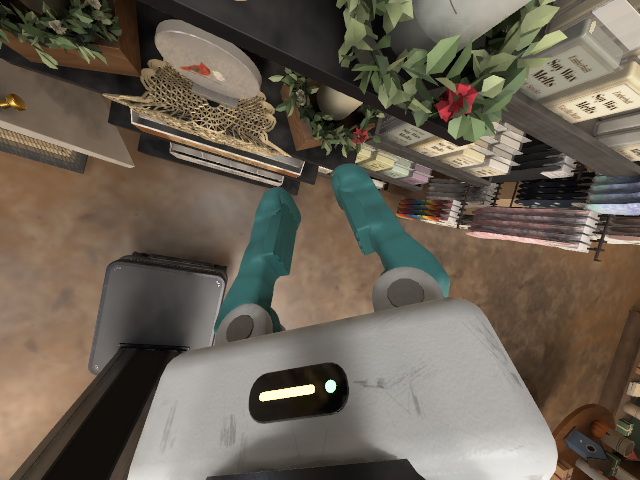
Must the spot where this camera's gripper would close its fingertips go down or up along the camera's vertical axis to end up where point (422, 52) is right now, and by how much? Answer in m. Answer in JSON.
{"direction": "up", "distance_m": 0.121}

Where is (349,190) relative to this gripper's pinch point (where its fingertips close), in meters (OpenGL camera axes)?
(0.015, -0.002, 0.020)

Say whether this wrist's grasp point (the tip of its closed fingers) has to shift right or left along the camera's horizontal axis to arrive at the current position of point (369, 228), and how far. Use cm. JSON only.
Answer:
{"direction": "right", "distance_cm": 2.0}

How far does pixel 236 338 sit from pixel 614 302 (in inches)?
147.22

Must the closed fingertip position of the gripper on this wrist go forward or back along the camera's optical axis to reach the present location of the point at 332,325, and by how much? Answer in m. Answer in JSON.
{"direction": "back", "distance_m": 0.070}

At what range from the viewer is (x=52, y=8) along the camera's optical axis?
308 millimetres

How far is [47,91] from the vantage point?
502mm

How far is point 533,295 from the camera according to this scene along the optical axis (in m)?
1.963

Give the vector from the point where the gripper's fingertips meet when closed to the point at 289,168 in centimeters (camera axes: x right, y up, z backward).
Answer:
(-10.3, 22.4, -70.8)

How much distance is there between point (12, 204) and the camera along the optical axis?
0.931m

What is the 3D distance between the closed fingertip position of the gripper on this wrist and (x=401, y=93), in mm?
131

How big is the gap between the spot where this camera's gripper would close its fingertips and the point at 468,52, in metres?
0.158

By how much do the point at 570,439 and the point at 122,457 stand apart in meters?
2.415

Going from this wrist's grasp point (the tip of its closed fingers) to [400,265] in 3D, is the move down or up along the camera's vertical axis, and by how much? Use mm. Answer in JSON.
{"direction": "down", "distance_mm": 30}

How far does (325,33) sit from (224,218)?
3.524 ft

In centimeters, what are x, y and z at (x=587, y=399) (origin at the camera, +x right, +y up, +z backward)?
(273.5, -163.1, -246.1)

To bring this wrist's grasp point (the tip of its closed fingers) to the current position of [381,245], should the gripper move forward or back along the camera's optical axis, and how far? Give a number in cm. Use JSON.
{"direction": "back", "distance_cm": 4.1}

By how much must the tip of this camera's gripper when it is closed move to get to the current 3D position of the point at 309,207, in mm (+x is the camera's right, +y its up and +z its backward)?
(-54, 152, -1169)

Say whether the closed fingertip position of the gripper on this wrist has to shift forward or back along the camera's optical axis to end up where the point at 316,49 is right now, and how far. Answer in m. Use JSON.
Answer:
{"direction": "forward", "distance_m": 0.084}

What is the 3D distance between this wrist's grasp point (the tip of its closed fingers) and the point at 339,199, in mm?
15
